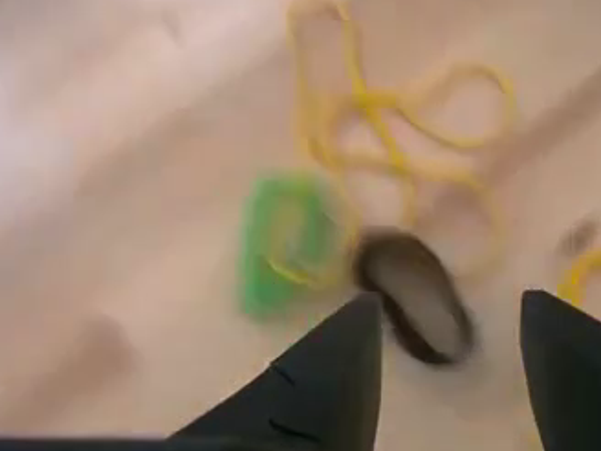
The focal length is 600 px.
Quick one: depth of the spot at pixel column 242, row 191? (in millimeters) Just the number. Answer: 257
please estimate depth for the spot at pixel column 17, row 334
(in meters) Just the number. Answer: 0.267
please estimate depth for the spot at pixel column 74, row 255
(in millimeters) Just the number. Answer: 270
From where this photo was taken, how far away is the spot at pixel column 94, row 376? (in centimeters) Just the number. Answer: 25.4
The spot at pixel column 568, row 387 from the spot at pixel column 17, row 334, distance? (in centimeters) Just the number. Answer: 24.3
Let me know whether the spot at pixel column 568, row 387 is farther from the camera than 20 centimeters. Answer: No.
